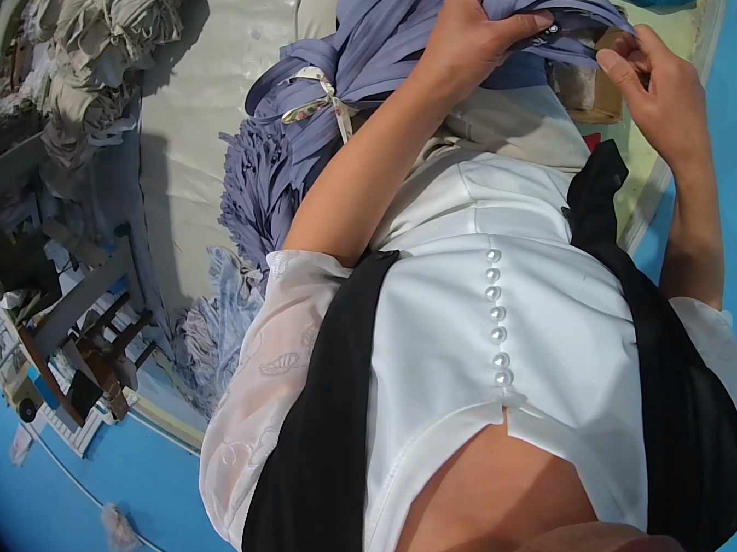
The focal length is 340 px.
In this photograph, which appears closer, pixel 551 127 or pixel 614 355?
pixel 614 355

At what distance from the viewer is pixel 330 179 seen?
0.288 meters

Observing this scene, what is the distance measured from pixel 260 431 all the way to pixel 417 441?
10.9 centimetres

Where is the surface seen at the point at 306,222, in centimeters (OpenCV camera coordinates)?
(-5.9, -4.9, 30.8)

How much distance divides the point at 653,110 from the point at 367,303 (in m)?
0.260

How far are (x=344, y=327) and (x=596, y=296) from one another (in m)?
0.170

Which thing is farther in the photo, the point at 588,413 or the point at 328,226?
the point at 328,226

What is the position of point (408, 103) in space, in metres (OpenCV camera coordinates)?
(0.027, -0.136, 0.239)

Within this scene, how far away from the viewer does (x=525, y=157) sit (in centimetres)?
32.5

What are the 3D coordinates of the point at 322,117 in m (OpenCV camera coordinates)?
(-0.055, -0.165, 0.327)

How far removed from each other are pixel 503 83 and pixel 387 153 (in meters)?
0.151

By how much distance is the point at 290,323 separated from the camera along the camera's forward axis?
0.898ft

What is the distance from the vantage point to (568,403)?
0.150 m

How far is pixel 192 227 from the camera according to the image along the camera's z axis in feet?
3.694

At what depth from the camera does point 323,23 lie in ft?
0.989

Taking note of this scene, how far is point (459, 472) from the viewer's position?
0.145 meters

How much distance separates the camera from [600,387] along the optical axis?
144 mm

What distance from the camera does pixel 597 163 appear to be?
317 millimetres

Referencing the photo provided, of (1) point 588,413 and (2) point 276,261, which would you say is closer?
(1) point 588,413

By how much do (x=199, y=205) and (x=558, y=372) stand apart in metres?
1.173

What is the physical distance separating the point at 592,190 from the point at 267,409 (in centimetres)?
37.1
